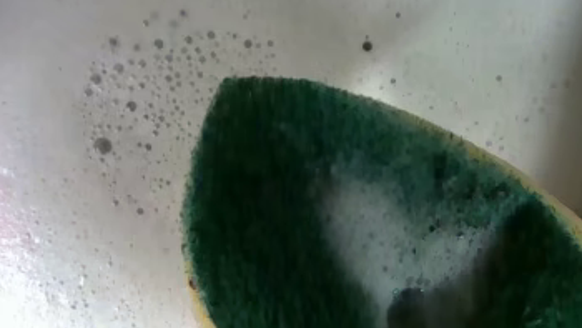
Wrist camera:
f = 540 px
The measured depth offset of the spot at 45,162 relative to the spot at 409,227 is 7.3 centimetres.
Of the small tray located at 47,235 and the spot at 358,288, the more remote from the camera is the small tray located at 47,235.
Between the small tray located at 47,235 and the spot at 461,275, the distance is 11.7 centimetres.
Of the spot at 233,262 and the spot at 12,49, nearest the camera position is the spot at 233,262.
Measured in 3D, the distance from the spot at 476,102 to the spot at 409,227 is 7.5 centimetres.
